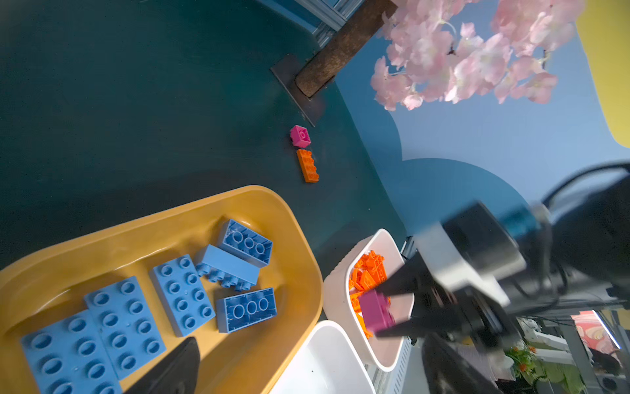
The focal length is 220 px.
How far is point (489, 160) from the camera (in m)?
0.629
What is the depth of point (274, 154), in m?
0.385
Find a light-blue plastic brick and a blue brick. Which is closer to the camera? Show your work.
Light-blue plastic brick: at (116, 304), depth ≈ 16.8 cm
Blue brick: at (243, 309), depth ≈ 24.2 cm
Compare the depths: 16.8 < 24.2
Closer to the camera: light-blue plastic brick
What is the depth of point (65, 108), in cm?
19.8
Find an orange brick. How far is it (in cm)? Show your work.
Location: (305, 156)
Endpoints: (302, 149), (313, 182)
Apparent size = √((313 − 302)² + (182 − 149)²) = 35 px
Real size ≈ 6.5 cm
Depth = focal length × real size / apparent size = 220 × 6.5 / 35 = 40.9 cm
